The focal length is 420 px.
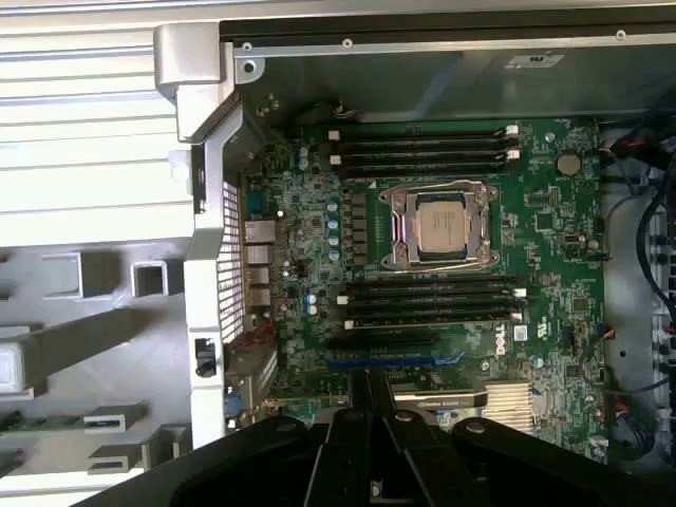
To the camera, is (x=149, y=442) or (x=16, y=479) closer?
(x=149, y=442)

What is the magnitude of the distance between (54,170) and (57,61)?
0.100 meters

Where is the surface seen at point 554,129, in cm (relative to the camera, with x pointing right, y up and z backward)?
(18.6, 11.1, -35.4)

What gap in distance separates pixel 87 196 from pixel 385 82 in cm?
28.9

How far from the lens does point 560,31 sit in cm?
20.5

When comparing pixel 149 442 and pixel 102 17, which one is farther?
pixel 102 17

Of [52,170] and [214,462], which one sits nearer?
[214,462]

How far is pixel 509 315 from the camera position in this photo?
1.147 feet

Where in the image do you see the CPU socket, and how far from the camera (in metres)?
(442, 226), 0.349 metres

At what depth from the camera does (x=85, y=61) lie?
0.377 meters

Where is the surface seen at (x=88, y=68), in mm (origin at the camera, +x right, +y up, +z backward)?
(-228, 174, -377)

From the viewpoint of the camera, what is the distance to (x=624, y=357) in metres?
0.358

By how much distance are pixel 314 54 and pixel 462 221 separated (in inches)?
7.77

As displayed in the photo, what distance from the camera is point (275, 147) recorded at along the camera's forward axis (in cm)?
35.6

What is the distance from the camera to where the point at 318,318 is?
14.12 inches

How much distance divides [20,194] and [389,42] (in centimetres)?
36.7

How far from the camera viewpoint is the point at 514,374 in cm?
35.9

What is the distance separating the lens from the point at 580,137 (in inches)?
13.92
